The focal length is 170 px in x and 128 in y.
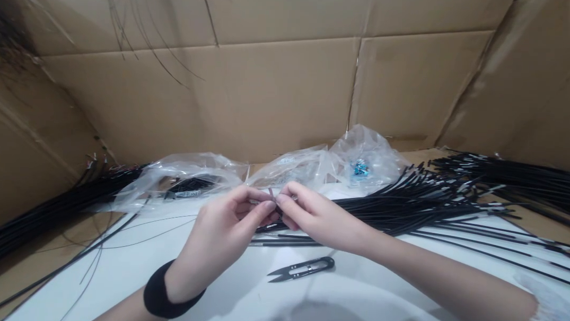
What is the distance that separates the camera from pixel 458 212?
349 mm

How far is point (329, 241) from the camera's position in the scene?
154 millimetres

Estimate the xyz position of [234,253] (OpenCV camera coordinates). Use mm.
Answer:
(-45, 108, 148)

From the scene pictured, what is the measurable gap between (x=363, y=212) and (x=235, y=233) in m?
0.29

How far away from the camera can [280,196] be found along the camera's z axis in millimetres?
192

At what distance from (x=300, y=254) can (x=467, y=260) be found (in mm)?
254

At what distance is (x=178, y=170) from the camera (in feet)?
1.21

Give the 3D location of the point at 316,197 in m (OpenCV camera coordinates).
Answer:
(0.033, 0.052, 0.176)

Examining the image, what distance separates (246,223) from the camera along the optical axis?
0.16 m

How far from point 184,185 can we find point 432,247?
58.4cm

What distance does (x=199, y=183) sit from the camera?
0.50 metres

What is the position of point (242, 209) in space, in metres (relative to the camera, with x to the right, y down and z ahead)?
(-0.051, 0.079, 0.202)

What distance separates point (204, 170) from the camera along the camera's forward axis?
379mm

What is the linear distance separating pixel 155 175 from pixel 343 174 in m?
0.45

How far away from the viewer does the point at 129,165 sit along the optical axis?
60.7cm

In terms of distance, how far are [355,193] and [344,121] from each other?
0.30 meters

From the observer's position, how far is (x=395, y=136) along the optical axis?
0.60 metres
